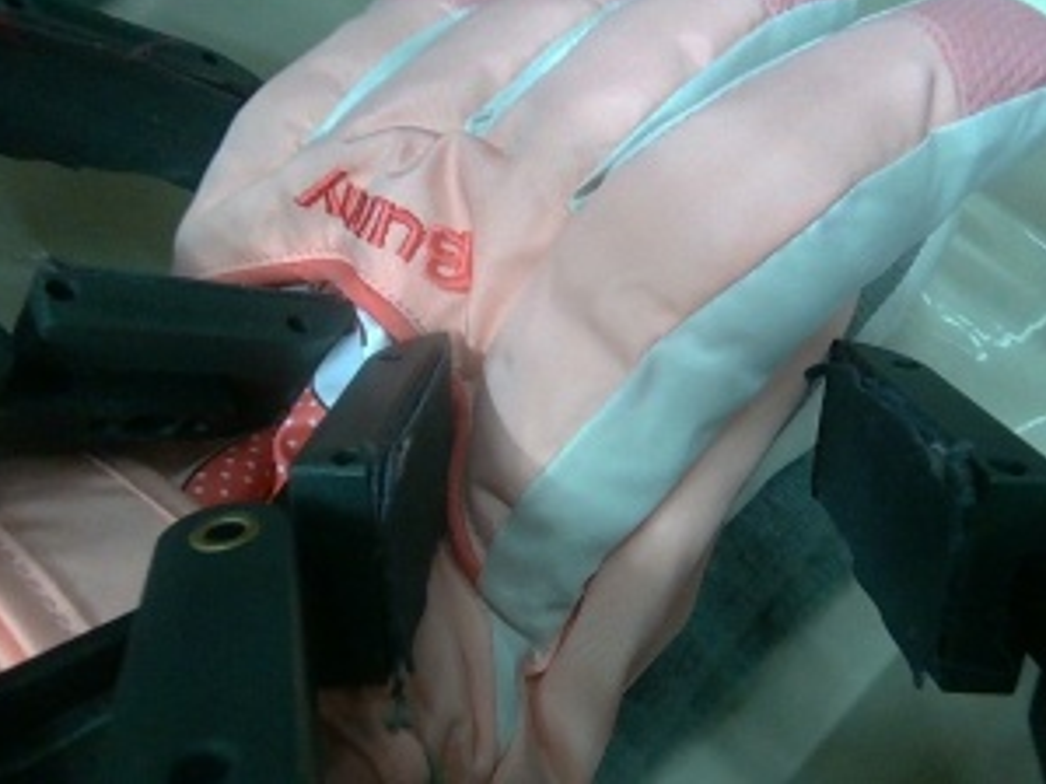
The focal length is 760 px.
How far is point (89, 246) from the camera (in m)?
0.161
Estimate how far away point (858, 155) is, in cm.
7.3
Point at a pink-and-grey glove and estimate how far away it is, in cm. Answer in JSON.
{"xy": [603, 166], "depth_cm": 8.2}
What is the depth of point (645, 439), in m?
0.076
